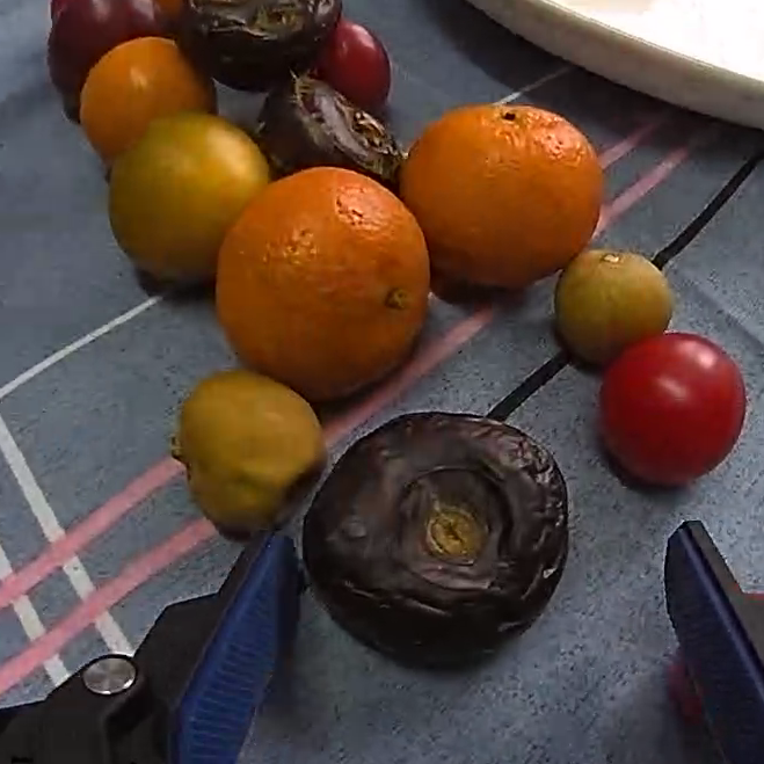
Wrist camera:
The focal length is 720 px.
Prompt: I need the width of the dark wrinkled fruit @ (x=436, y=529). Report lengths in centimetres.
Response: Around 4.2 cm, I'd say.

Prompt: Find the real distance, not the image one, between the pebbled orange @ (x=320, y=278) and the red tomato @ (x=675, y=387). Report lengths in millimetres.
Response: They're about 69 mm apart.

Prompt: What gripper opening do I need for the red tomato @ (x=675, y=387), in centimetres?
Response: Close to 2.9 cm.

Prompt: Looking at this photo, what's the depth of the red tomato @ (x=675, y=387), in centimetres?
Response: I'd say 13.3 cm.

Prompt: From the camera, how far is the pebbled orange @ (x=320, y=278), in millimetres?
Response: The pebbled orange @ (x=320, y=278) sits about 123 mm away.

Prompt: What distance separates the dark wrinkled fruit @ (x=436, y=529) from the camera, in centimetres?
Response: Somewhere near 11.1 cm.

